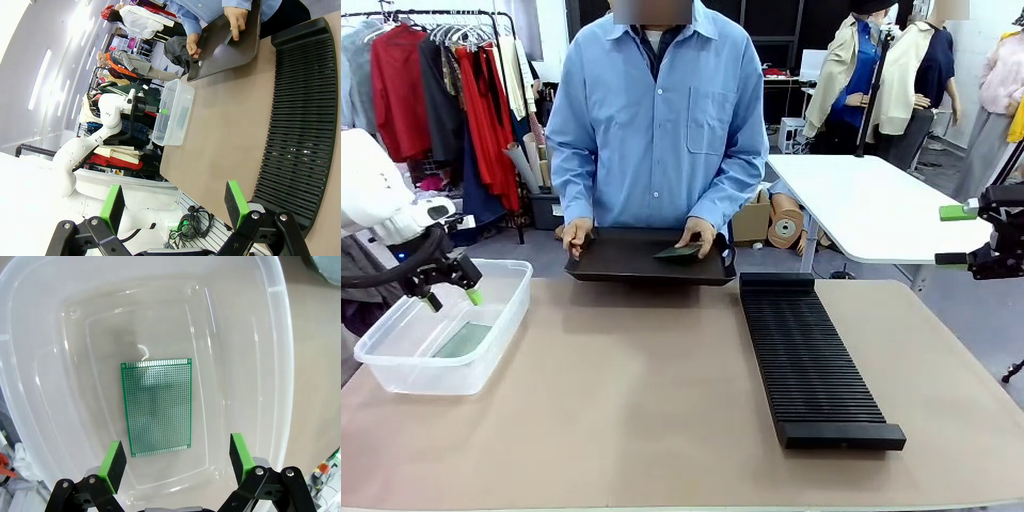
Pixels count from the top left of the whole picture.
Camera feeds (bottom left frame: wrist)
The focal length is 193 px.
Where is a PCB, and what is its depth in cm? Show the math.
Position in the image: (156, 406)
Endpoints: (124, 410), (191, 404)
Apparent span = √((191 − 124)² + (410 − 404)²) = 67 px
Real span ≈ 8.3 cm
Depth = focal length × real span / apparent span = 193 × 8.3 / 67 = 23.9 cm
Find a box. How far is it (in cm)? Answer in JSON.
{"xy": [277, 363], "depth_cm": 15.3}
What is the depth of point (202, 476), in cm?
28.0
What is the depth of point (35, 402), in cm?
18.9
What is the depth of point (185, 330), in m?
0.216
